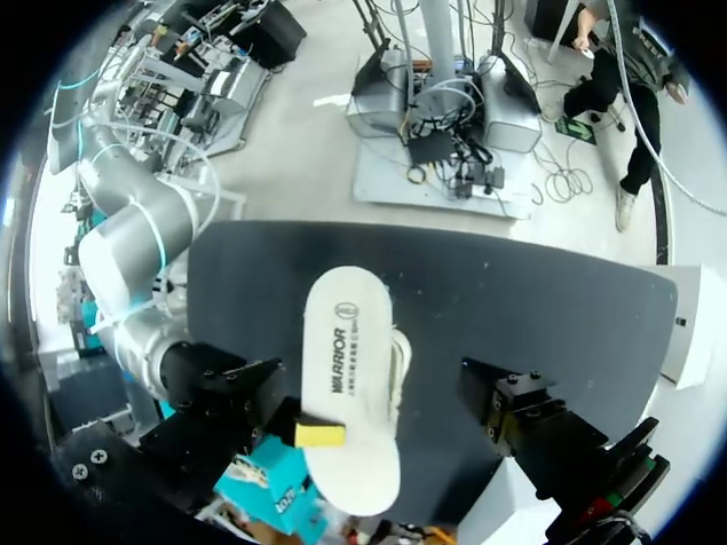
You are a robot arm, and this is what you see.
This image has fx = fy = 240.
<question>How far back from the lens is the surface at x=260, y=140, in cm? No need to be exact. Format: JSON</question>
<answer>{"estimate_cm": 135}</answer>
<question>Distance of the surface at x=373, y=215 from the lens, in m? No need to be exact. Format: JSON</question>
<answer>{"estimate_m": 1.09}</answer>
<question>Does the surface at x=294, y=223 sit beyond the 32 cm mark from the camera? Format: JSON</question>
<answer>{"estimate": true}</answer>
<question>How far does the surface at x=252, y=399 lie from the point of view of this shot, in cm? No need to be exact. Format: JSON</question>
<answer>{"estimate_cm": 7}</answer>
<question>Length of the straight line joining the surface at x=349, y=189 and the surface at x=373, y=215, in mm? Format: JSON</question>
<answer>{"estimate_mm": 188}</answer>
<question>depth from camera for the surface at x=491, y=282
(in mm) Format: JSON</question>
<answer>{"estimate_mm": 310}</answer>
